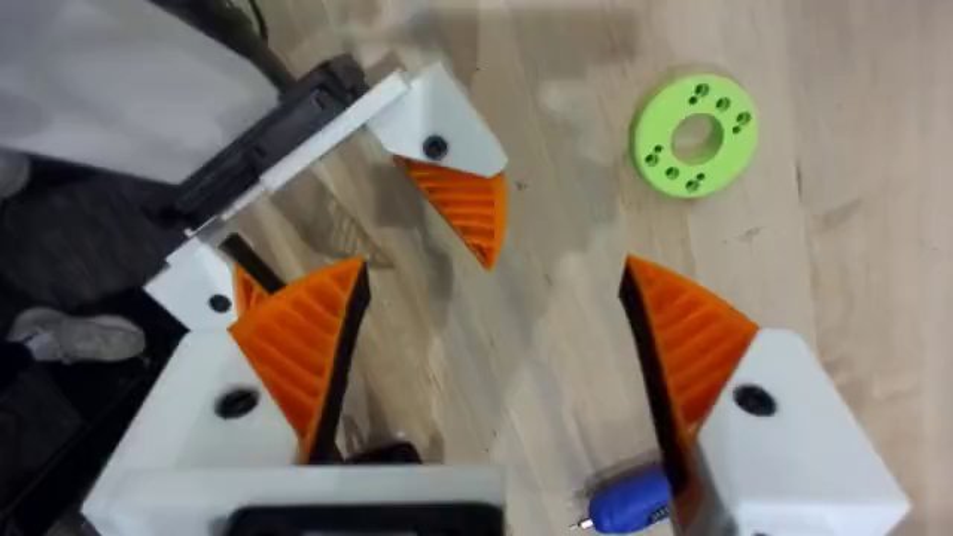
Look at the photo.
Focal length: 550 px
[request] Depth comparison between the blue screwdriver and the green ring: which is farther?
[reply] The blue screwdriver
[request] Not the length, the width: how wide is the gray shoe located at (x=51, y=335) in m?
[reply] 0.112 m
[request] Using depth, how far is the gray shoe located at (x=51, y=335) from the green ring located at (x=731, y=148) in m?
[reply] 1.532 m
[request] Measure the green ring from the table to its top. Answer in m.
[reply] 0.021 m
